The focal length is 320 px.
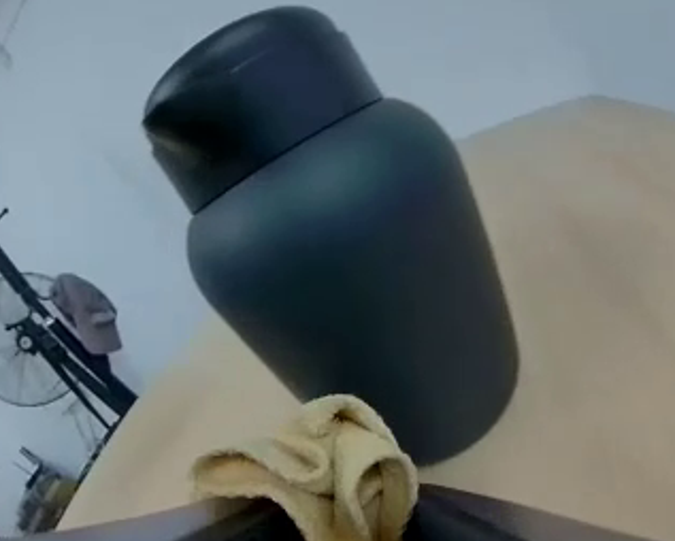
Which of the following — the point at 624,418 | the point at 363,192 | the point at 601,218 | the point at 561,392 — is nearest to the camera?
the point at 363,192

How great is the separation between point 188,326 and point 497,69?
1.662 metres

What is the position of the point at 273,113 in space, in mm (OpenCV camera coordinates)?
(-21, -52, 104)

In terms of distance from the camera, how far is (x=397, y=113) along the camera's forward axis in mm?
116

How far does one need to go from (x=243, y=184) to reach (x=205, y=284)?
0.134ft

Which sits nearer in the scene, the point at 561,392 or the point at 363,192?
the point at 363,192

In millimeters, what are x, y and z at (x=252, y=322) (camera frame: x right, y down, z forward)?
(-33, 20, 122)

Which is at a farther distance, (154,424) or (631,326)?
(154,424)

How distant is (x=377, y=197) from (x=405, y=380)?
0.076 m

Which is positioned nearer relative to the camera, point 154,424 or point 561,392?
point 561,392

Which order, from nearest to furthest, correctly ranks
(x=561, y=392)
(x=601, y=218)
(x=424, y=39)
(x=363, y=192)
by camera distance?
(x=363, y=192)
(x=561, y=392)
(x=601, y=218)
(x=424, y=39)

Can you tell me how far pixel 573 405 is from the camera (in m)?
0.148

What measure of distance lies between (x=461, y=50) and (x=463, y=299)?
3.047ft

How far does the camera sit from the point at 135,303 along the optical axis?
5.285ft

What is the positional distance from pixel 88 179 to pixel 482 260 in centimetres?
171.3

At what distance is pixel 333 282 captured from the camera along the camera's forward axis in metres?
0.110

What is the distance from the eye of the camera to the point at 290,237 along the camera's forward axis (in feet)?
0.342

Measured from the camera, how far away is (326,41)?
0.110 meters

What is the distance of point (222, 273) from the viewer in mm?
113

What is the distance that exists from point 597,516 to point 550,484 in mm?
28

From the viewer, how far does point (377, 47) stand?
2.716ft

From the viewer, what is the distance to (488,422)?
0.156 metres

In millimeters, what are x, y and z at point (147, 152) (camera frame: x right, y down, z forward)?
(-727, -476, 1161)
